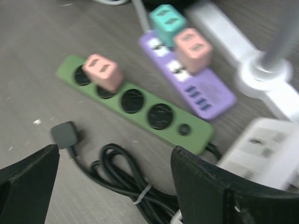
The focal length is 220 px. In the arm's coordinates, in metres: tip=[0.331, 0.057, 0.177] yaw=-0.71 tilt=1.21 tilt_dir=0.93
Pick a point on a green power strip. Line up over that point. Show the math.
Green power strip: at (143, 108)
Going straight down, the gripper lands at: (136, 172)
Offset right in the picture ≈ 0.013 m
Offset up in the picture ≈ 0.085 m
Picture right, in the arm's axes = (cos(yaw), sin(yaw)) = (cos(-0.71), sin(-0.71)) = (0.758, -0.652)
Picture up, in the arm's axes = (-sin(yaw), cos(yaw)) = (0.652, 0.758)
Move = offset right × picture right + offset up × picture up = 0.013 × (0.758, -0.652) + 0.085 × (0.652, 0.758) = (0.065, 0.056) m
New position = tip + move = (0.331, 0.057) + (0.065, 0.056) = (0.396, 0.113) m
Length of the move = √(0.065² + 0.056²) = 0.086 m
Lined up before the move (within 0.02 m)? 0.086 ≥ 0.02, so no
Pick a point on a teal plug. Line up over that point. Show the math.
Teal plug: at (167, 18)
Going straight down, the gripper lands at: (136, 172)
Offset right in the picture ≈ 0.051 m
Offset up in the picture ≈ 0.181 m
Picture right, in the arm's axes = (cos(yaw), sin(yaw)) = (cos(-0.71), sin(-0.71)) = (0.758, -0.652)
Picture up, in the arm's axes = (-sin(yaw), cos(yaw)) = (0.652, 0.758)
Move = offset right × picture right + offset up × picture up = 0.051 × (0.758, -0.652) + 0.181 × (0.652, 0.758) = (0.157, 0.104) m
New position = tip + move = (0.331, 0.057) + (0.157, 0.104) = (0.488, 0.161) m
Length of the move = √(0.157² + 0.104²) = 0.188 m
Lined up before the move (within 0.02 m)? 0.188 ≥ 0.02, so no
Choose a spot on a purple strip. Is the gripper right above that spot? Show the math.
Purple strip: at (204, 93)
Going straight down, the gripper lands at: (136, 172)
Offset right in the picture ≈ 0.092 m
Offset up in the picture ≈ 0.096 m
Picture right, in the arm's axes = (cos(yaw), sin(yaw)) = (cos(-0.71), sin(-0.71)) = (0.758, -0.652)
Picture up, in the arm's axes = (-sin(yaw), cos(yaw)) = (0.652, 0.758)
Move = offset right × picture right + offset up × picture up = 0.092 × (0.758, -0.652) + 0.096 × (0.652, 0.758) = (0.132, 0.013) m
New position = tip + move = (0.331, 0.057) + (0.132, 0.013) = (0.463, 0.070) m
Length of the move = √(0.132² + 0.013²) = 0.133 m
Lined up (within 0.02 m)? 0.133 ≥ 0.02, so no
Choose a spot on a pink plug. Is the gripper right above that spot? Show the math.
Pink plug: at (104, 72)
Going straight down, the gripper lands at: (136, 172)
Offset right in the picture ≈ -0.031 m
Offset up in the picture ≈ 0.117 m
Picture right, in the arm's axes = (cos(yaw), sin(yaw)) = (cos(-0.71), sin(-0.71)) = (0.758, -0.652)
Picture up, in the arm's axes = (-sin(yaw), cos(yaw)) = (0.652, 0.758)
Move = offset right × picture right + offset up × picture up = -0.031 × (0.758, -0.652) + 0.117 × (0.652, 0.758) = (0.053, 0.109) m
New position = tip + move = (0.331, 0.057) + (0.053, 0.109) = (0.384, 0.166) m
Length of the move = √(0.053² + 0.109²) = 0.121 m
Lined up (within 0.02 m)? 0.121 ≥ 0.02, so no
